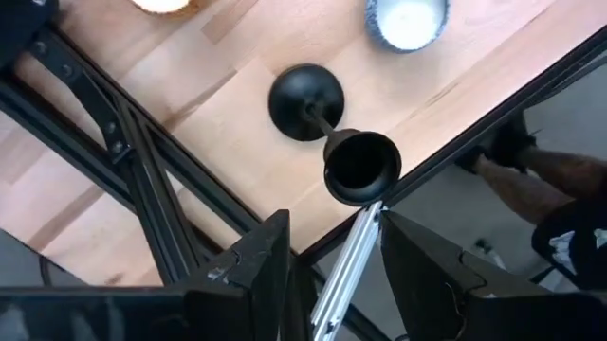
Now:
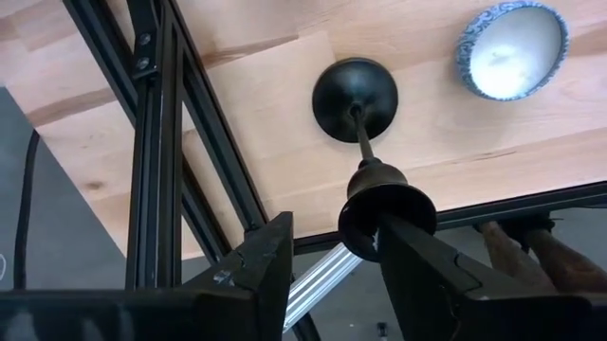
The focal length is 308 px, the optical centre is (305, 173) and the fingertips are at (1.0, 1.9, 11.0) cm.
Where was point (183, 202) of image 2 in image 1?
[205, 259]
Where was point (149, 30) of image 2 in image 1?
[111, 119]
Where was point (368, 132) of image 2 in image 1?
[328, 120]
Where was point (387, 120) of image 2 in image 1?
[340, 105]
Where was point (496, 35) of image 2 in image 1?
[390, 0]
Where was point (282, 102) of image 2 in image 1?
[247, 131]
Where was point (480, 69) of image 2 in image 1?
[391, 32]
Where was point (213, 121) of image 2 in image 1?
[196, 173]
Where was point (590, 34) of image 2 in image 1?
out of view
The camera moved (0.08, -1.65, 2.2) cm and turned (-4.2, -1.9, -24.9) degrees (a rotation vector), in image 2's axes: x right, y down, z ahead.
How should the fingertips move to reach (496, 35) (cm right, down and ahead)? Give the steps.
Same point in image 1: (390, 0)
Lens distortion: small
Without the rotation = (390, 0) rotated by (4.2, 1.9, 24.9) degrees = (478, 25)
Shift in x = 478 - 496 = -18 px
Pixels from centre = 478 - 305 = 173 px
Depth = (focal length * move right - pixels from centre * move ahead) / shift = (308 * 0.08 - 173 * 2.2) / (-18) = (24.64 - 380.6) / (-18) = -355.96 / (-18) = 19.8 cm
Right of the camera ≈ 12.5 cm
Down from the camera ≈ -9.0 cm
From the fingertips = (right, down, depth) - fingertips = (12.5, -9.0, 19.8) - (1.0, 1.9, 11.0) = (11.5, -10.9, 8.8) cm
Would closing now pinch that exact spot? no
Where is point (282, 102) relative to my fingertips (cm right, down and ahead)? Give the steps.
Same point in image 1: (247, 131)
Lens distortion: small
Without the rotation = (247, 131) rotated by (4.2, 1.9, 24.9) degrees = (285, 90)
Shift in y = 90 - 102 = -12 px
Pixels from centre = 90 - 173 = -83 px
Depth = (focal length * move down - pixels from centre * move ahead) / shift = (308 * (-1.65) - (-83) * 2.2) / (-12) = (-508.2 - (-182.6)) / (-12) = -325.6 / (-12) = 27.1 cm
Right of the camera = (x - centre x) * depth / focal length = (282 - 305) * 27.1 / 308 = -2.0 cm
Down from the camera = (y - centre y) * depth / focal length = (102 - 173) * 27.1 / 308 = -6.2 cm
From the fingertips = (right, down, depth) - fingertips = (-2.0, -6.2, 27.1) - (1.0, 1.9, 11.0) = (-3.0, -8.1, 16.1) cm
Would closing now pinch that exact spot? no
